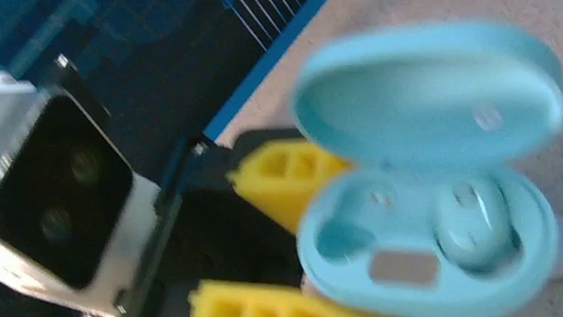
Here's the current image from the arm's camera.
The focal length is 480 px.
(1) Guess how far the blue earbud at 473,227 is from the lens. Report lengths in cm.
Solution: 10.2
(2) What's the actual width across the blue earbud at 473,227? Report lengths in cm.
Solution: 1.5
